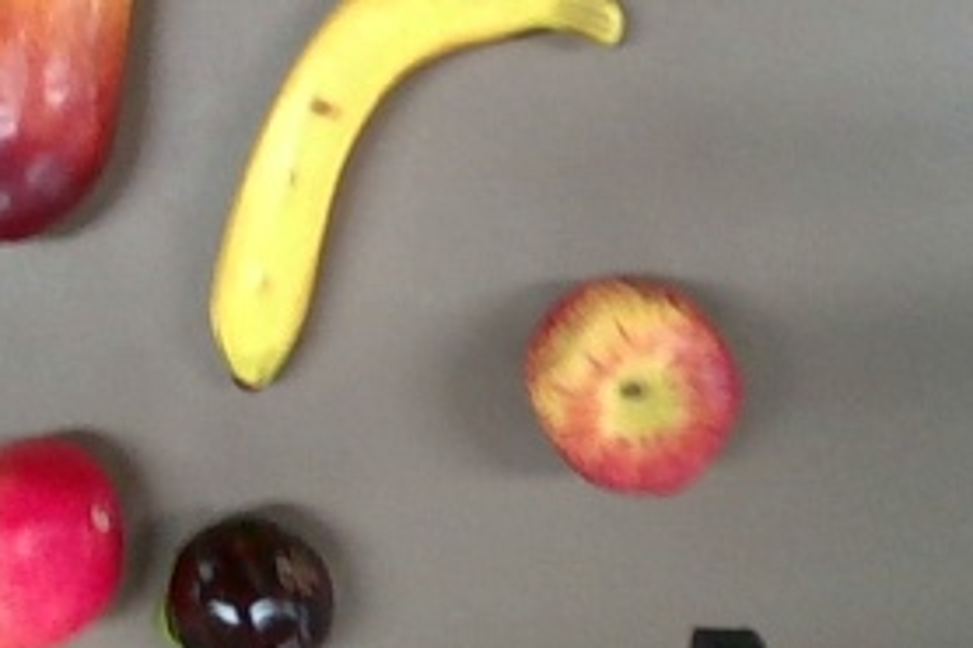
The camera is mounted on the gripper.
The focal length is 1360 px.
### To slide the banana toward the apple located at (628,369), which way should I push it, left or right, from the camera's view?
right

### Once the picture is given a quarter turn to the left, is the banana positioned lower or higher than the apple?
lower

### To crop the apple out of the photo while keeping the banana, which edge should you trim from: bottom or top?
bottom

